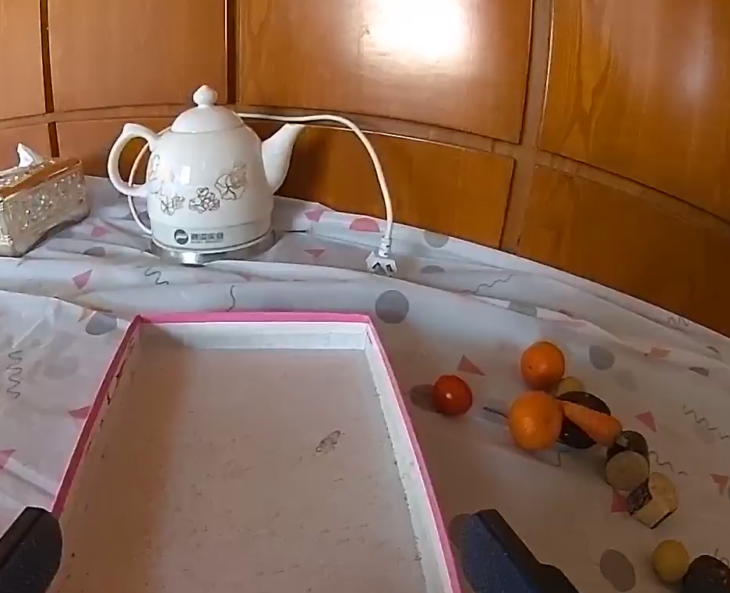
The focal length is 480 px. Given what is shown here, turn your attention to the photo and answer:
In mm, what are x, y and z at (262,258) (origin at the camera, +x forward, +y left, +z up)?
(538, 115, 44)

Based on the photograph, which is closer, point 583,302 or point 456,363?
point 456,363

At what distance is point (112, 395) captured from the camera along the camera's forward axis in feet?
0.912

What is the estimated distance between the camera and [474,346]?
1.402ft

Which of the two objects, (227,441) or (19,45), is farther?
(19,45)

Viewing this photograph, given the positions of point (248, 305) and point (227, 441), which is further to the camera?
point (248, 305)

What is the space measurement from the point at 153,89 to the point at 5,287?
37.4 centimetres

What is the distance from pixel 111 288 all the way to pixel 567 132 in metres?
0.534

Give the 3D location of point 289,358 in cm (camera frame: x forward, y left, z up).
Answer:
(36.6, 5.8, -4.8)

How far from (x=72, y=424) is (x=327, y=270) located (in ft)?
0.894

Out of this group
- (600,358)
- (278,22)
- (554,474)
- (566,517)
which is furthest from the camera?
(278,22)

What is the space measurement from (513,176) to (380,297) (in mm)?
254

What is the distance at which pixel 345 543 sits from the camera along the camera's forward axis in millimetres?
224

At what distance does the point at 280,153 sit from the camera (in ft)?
1.729

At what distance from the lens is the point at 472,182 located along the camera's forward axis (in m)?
0.571

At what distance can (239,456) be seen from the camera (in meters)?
0.267

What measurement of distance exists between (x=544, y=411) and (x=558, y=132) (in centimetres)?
35.5

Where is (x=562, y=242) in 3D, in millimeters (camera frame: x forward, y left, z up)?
(564, -250, 73)

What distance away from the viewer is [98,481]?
0.749 feet

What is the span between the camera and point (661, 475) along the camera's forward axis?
279mm

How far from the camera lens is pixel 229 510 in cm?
23.1

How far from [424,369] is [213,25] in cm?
53.1

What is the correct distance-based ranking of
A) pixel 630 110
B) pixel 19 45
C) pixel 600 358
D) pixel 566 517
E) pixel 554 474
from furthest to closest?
pixel 19 45
pixel 630 110
pixel 600 358
pixel 554 474
pixel 566 517
